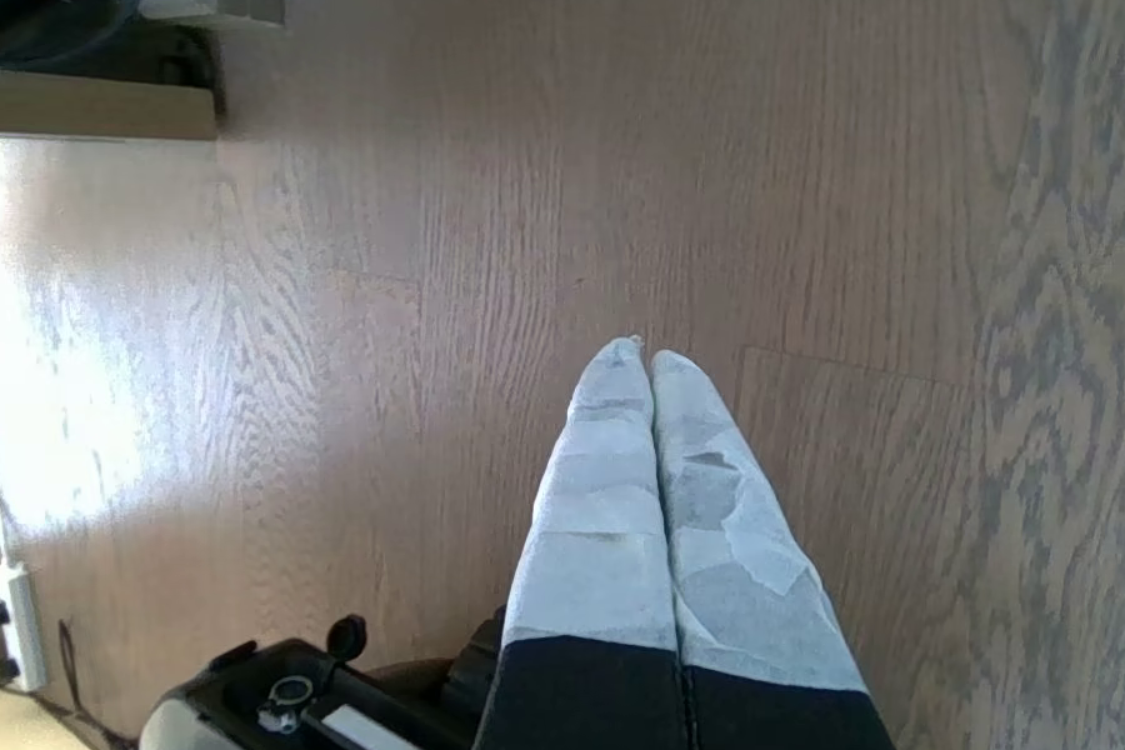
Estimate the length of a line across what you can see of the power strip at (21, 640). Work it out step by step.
True span ≈ 21.2 cm
Edge pixels: (8, 563), (31, 691)
Span in the image = √((31 − 8)² + (691 − 563)²) = 130 px
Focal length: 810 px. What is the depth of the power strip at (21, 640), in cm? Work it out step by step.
Distance from the camera = focal length × true span ÷ span in the image = 810 × 21.2 ÷ 130 = 132.1 cm
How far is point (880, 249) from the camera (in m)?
0.413
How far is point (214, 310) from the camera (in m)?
0.782
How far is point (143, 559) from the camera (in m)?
1.004
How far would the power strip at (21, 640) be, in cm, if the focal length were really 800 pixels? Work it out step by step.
Distance from the camera = focal length × true span ÷ span in the image = 800 × 21.2 ÷ 130 = 130.5 cm
